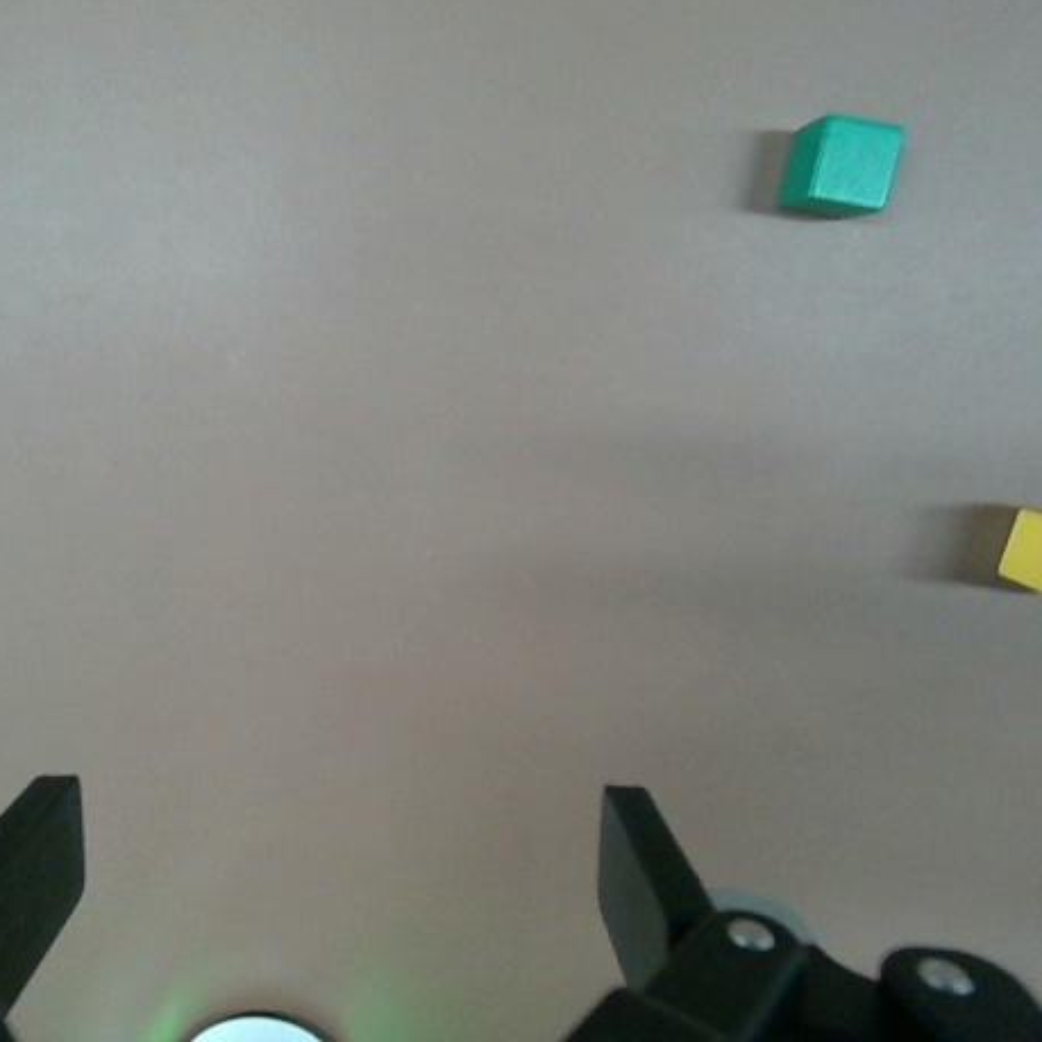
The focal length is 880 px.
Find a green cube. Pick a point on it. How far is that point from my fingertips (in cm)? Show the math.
Where the fingertips would meet: at (341, 839), depth ≈ 16.4 cm
Green cube: at (843, 166), depth ≈ 53.0 cm
Ahead = object depth - fingertip depth = 53.0 - 16.4 = 36.6 cm
Right of the fingertips ≈ 28.1 cm
Down from the fingertips ≈ -26.9 cm
Straight-line distance = sqrt(ahead^2 + right^2 + down^2) = sqrt(36.6^2 + 28.1^2 + (-26.9)^2) = 53.4 cm
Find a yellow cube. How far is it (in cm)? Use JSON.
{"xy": [1027, 552], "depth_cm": 60.8}
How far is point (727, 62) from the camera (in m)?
0.57
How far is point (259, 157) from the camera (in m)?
0.58
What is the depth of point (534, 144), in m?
0.58
